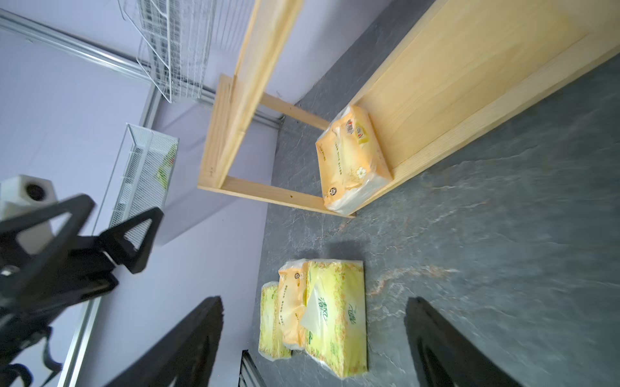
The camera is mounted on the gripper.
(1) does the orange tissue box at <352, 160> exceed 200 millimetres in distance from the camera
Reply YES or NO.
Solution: YES.
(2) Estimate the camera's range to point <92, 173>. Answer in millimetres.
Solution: Roughly 554 millimetres.
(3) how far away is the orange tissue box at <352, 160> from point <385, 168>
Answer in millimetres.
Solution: Roughly 41 millimetres.
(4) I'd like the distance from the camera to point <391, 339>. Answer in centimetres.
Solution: Roughly 25 centimetres.
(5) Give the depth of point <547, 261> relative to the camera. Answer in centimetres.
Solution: Roughly 16 centimetres.
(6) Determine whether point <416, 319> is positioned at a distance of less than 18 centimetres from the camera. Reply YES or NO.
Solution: YES.
